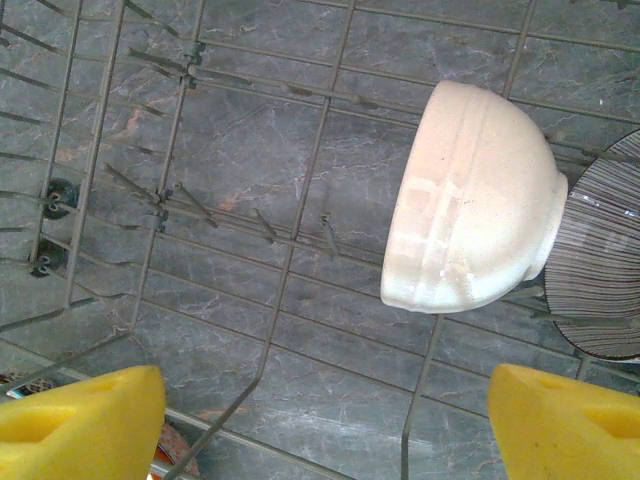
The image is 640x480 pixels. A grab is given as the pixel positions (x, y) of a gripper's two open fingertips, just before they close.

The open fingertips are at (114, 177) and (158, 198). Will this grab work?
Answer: No

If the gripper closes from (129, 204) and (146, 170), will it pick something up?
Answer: Yes

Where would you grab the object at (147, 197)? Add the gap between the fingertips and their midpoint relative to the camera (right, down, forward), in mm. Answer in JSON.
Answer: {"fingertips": [[128, 205], [138, 167]], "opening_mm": 30, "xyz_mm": [-145, -38, 296]}

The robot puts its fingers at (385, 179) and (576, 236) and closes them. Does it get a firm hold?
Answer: Yes

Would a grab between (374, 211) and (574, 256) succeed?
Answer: Yes

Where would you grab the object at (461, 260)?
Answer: [[377, 185], [584, 237]]

